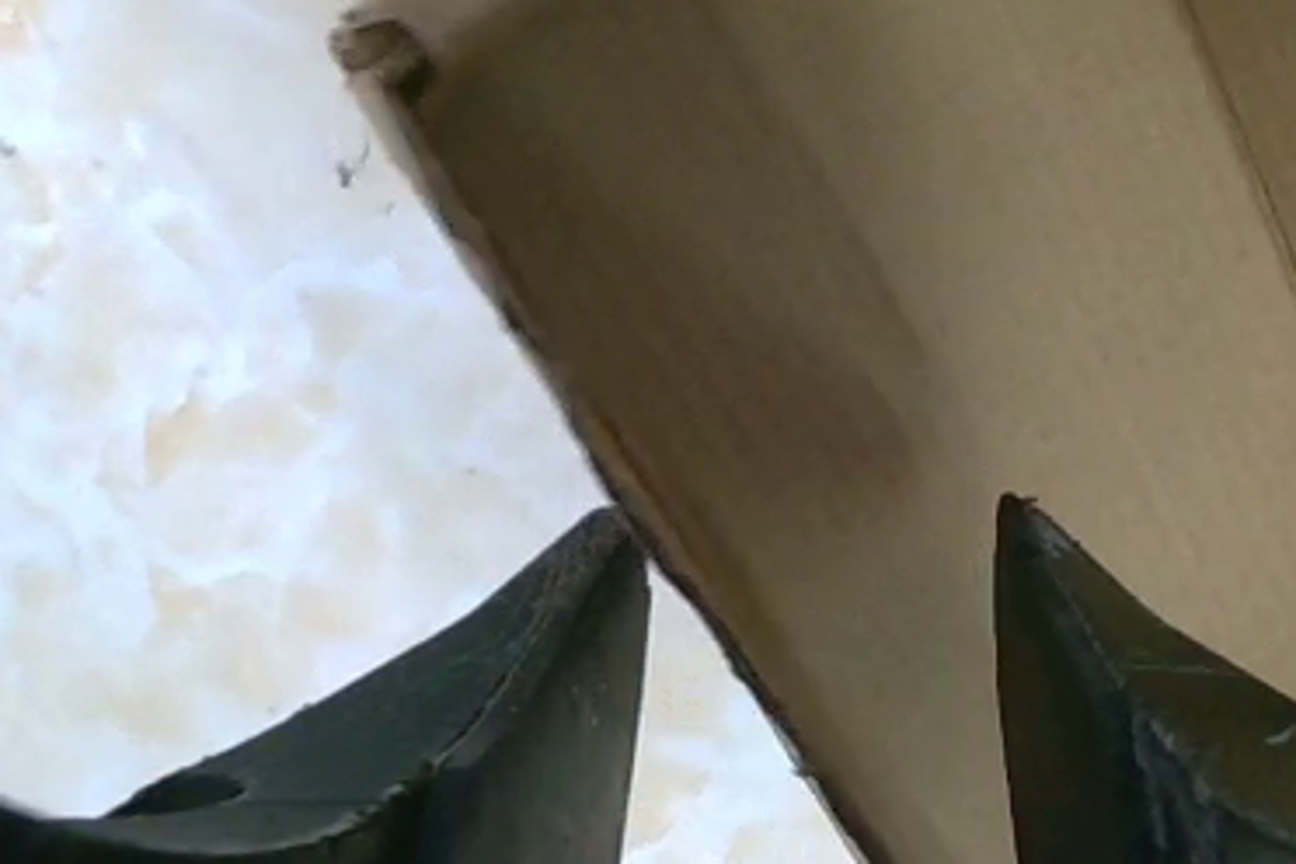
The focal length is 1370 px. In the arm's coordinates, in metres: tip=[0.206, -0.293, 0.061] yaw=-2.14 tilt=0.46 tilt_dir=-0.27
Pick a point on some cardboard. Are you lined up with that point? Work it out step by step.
Cardboard: pixel (1262, 81)
Spot straight below the gripper: (843, 440)
Gap right in the picture ≈ 0.049 m
Gap up in the picture ≈ 0.040 m
Picture right, in the arm's axes = (cos(yaw), sin(yaw)) = (cos(-2.14), sin(-2.14)) = (-0.539, -0.842)
Picture up, in the arm's axes = (-sin(yaw), cos(yaw)) = (0.842, -0.539)
Move = gap right × picture right + gap up × picture up = 0.049 × (-0.539, -0.842) + 0.040 × (0.842, -0.539) = (0.007, -0.063) m
Target = tip + move = (0.206, -0.293) + (0.007, -0.063) = (0.213, -0.356) m
Distance to move = √(0.007² + (-0.063)²) = 0.063 m
Lined up (within 0.02 m)? 0.063 ≥ 0.02, so no
